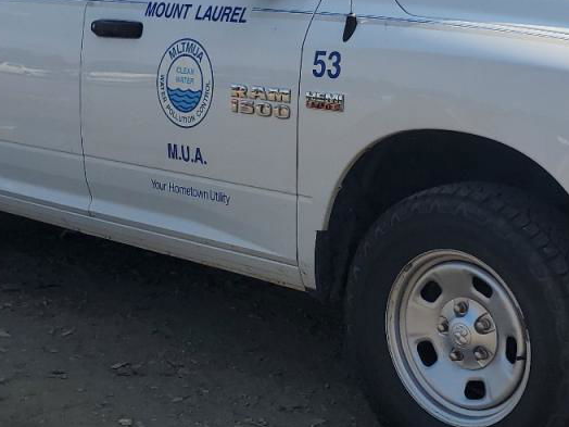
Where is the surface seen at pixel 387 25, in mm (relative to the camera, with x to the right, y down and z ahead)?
(319, -585, 3473)

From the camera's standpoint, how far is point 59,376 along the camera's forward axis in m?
4.39

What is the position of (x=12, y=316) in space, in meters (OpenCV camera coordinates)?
(-1.19, 0.45, 5.09)

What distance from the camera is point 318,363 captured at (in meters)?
4.46

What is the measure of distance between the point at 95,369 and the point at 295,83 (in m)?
1.49

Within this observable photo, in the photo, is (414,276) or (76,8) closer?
(414,276)

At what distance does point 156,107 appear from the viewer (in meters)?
4.19

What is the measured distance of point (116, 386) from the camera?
428 cm

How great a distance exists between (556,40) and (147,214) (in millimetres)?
1877

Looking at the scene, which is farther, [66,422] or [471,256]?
[66,422]

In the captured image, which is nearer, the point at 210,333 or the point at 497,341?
the point at 497,341

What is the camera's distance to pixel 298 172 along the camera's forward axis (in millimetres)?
3717

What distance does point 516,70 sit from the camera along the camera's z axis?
309cm

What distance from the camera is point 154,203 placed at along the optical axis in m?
4.32

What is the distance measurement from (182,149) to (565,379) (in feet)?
5.59

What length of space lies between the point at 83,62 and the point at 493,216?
2.03 m

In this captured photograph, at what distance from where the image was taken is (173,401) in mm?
4134

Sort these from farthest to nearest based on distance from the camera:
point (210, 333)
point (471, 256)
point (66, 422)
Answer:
point (210, 333) > point (66, 422) > point (471, 256)

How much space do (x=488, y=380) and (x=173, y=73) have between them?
1627 mm

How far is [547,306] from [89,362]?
2.13 m

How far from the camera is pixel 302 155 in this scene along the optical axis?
369 cm

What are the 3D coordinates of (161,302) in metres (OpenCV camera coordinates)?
(-0.56, 0.40, 5.22)

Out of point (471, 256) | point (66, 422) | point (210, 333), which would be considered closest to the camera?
point (471, 256)
